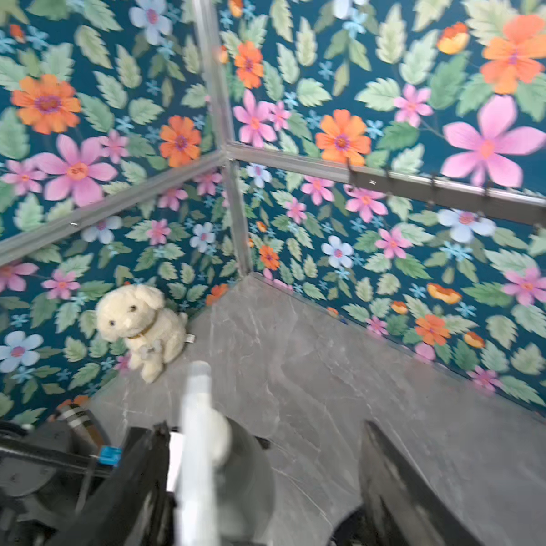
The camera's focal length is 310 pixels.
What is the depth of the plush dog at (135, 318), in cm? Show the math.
True span ≈ 23.0 cm
Edge pixels: (108, 293), (175, 357)
Span in the image = √((175 - 108)² + (357 - 293)²) = 93 px
Depth = focal length · true span / span in the image = 310 · 23.0 / 93 = 76.7 cm
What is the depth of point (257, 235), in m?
0.961
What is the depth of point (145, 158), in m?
0.710
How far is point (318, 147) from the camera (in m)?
0.667
